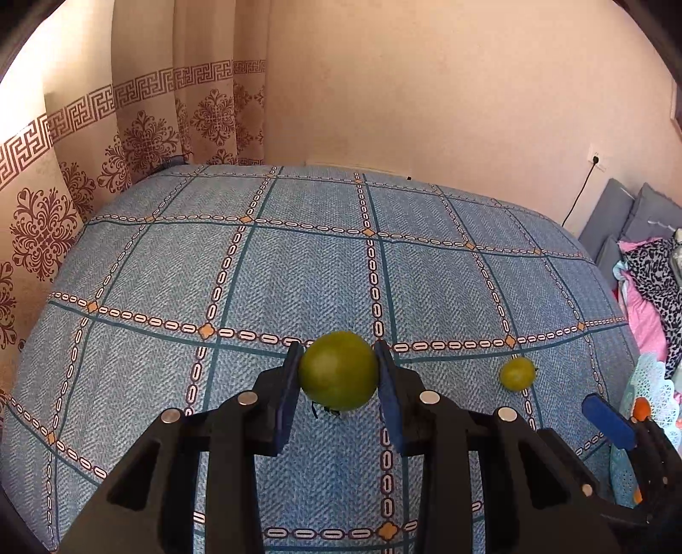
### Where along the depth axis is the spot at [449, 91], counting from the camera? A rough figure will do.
28 inches

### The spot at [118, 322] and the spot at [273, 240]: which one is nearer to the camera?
The spot at [118, 322]

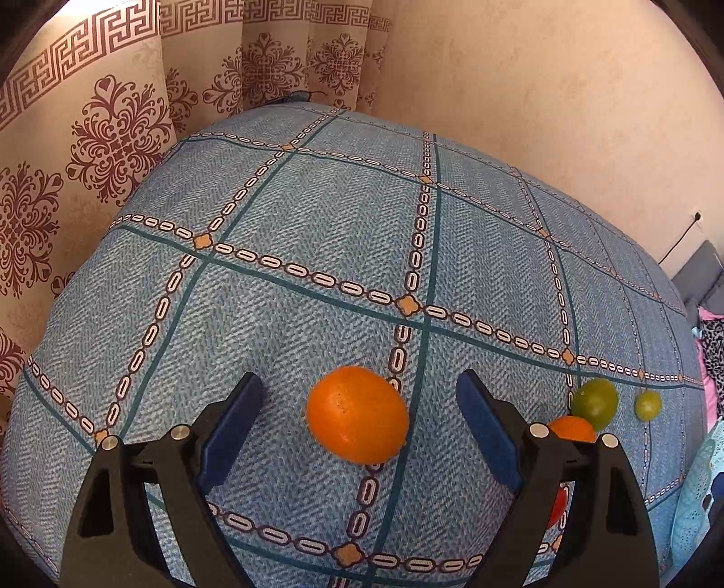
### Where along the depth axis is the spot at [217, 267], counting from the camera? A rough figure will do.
6 inches

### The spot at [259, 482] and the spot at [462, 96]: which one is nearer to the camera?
The spot at [259, 482]

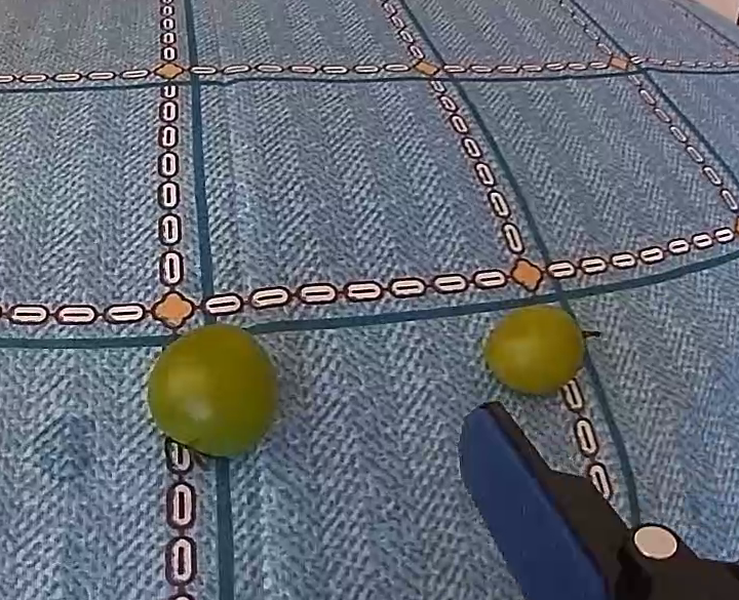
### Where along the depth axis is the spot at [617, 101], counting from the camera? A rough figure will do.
12 inches

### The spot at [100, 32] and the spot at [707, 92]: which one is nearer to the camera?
The spot at [100, 32]

